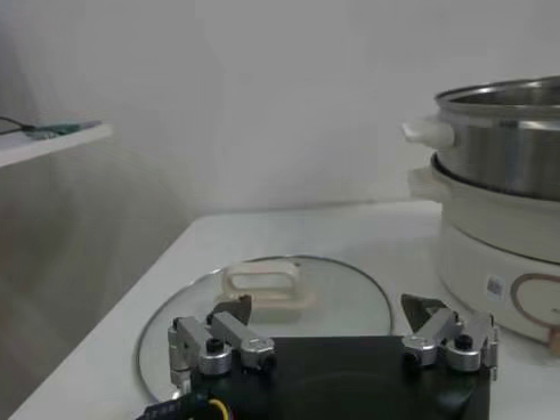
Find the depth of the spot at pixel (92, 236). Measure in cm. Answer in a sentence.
From the viewpoint of this photo, the spot at pixel (92, 236) is 87.7 centimetres away.
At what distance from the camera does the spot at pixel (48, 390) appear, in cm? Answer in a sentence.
The image puts the spot at pixel (48, 390) at a depth of 38.2 centimetres.
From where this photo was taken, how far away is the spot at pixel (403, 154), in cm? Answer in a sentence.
The range from the camera to the spot at pixel (403, 154) is 69.4 centimetres.
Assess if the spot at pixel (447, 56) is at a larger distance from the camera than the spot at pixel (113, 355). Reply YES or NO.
YES
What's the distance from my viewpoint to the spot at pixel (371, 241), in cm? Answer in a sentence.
By my estimate, the spot at pixel (371, 241) is 58.4 centimetres from the camera.
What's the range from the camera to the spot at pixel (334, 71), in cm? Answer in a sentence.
The camera's distance to the spot at pixel (334, 71) comes out to 66.4 centimetres.
